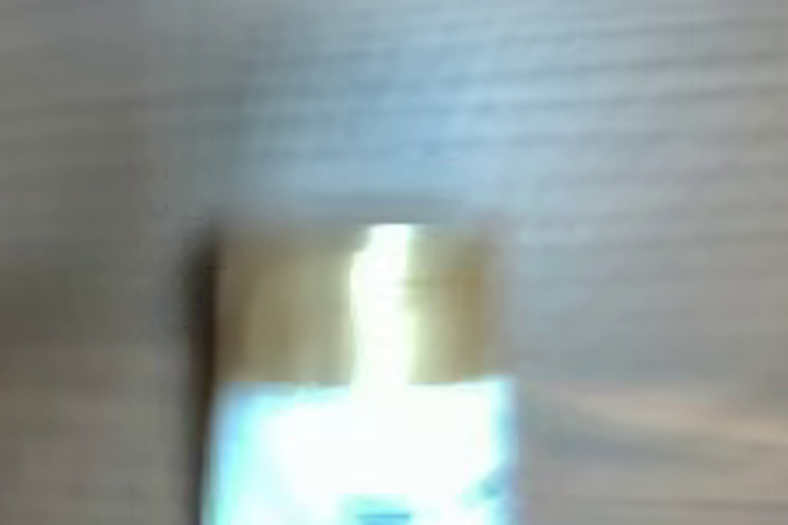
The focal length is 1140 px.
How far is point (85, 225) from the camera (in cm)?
21.2
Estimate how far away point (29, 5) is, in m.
0.206
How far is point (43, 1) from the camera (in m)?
0.207
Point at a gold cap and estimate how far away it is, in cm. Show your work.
Pixel: (355, 302)
Endpoints: (358, 225), (358, 379)
Size in the image = 379 − 225 = 154 px
True size ≈ 2.3 cm
Depth = focal length × true size / size in the image = 1140 × 2.3 / 154 = 17.0 cm
